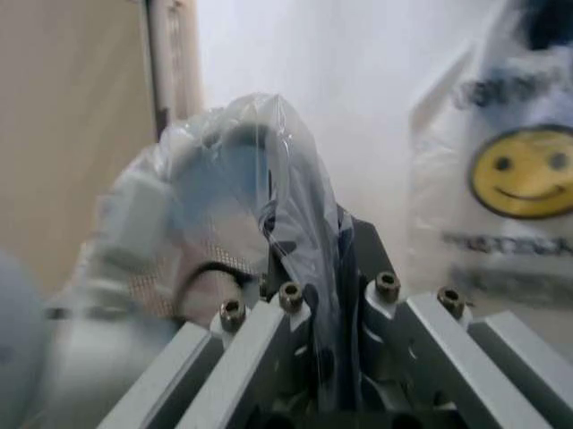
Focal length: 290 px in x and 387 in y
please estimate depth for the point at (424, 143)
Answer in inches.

About 17.2 in.

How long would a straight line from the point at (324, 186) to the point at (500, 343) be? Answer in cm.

I get 7.3 cm.

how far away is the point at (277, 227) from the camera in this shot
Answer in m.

Looks like 0.116 m.

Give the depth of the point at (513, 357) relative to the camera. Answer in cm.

Around 6.5 cm.

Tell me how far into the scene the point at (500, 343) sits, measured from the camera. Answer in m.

0.069 m.

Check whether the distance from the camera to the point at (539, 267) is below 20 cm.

No.

